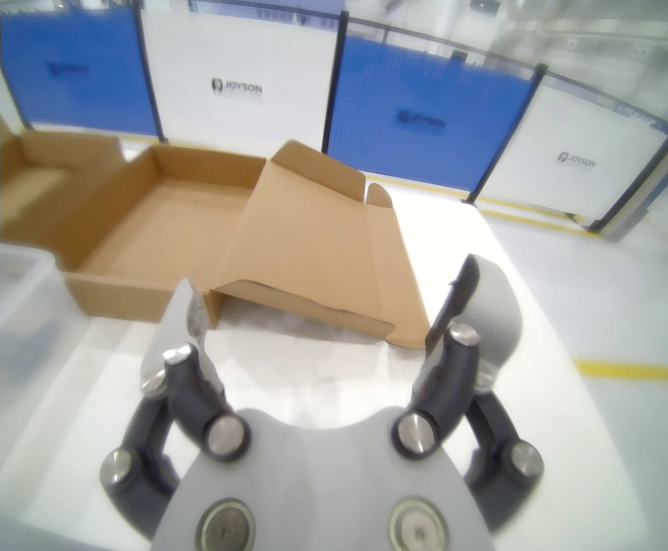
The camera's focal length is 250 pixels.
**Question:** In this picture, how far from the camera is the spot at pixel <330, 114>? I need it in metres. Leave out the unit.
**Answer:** 2.03

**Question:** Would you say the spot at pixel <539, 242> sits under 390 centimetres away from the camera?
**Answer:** yes

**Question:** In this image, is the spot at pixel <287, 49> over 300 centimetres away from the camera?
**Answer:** no

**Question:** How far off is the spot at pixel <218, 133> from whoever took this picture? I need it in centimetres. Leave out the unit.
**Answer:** 222

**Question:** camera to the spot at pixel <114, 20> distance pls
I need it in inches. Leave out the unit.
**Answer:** 65

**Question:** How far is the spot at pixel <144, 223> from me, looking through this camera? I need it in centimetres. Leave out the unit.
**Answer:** 39

